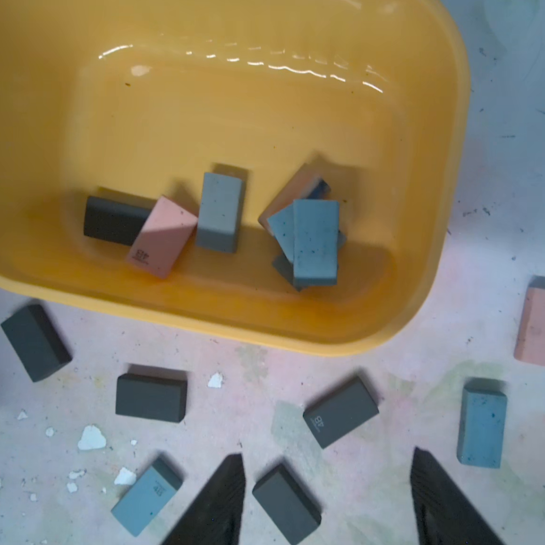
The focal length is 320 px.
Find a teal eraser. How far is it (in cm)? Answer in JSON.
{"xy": [222, 188], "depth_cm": 19.9}
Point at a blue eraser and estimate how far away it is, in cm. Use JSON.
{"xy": [147, 497], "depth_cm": 21.7}
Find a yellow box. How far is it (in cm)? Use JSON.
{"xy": [118, 91], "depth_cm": 21.1}
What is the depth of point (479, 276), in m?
0.208
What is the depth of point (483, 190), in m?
0.206
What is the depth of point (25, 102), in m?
0.182
